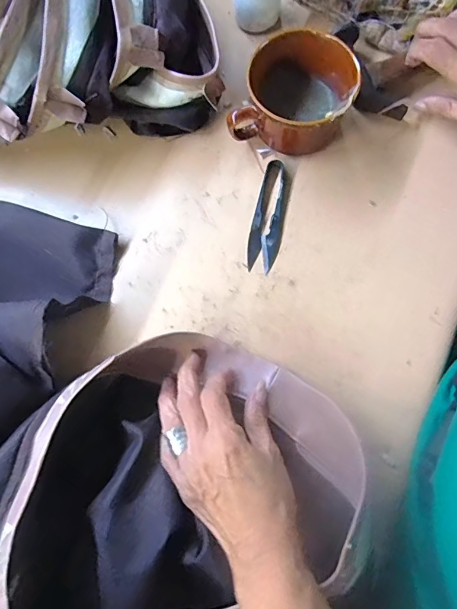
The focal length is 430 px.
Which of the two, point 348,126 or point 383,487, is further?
point 348,126

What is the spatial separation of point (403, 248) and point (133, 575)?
31.2cm

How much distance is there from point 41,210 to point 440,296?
0.355 metres

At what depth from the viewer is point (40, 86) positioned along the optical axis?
29.7cm

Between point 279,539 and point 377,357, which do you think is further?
point 377,357

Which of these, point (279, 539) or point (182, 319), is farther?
point (182, 319)

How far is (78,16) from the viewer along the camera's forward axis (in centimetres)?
29.6

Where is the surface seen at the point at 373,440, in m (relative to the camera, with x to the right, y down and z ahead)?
(0.111, 0.103, 0.337)

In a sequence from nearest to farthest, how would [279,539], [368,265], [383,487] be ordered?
[279,539] < [383,487] < [368,265]

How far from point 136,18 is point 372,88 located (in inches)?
8.20

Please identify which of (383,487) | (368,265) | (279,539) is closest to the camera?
(279,539)

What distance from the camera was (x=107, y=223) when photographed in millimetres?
376

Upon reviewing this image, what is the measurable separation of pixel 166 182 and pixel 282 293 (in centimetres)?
14.7

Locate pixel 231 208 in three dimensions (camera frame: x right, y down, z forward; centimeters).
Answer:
(0.3, -8.6, 37.0)

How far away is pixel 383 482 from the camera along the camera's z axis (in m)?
0.326

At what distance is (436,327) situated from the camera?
34.2 cm

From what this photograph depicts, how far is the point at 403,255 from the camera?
358mm

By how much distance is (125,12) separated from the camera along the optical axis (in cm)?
29.5

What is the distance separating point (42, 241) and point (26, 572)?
25.2 cm

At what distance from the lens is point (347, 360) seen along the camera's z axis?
13.69 inches

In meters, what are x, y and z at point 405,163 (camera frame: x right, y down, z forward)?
(0.159, -0.127, 0.370)

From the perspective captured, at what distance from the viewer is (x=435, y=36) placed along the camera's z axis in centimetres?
31.9

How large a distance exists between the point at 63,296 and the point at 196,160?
0.167 metres
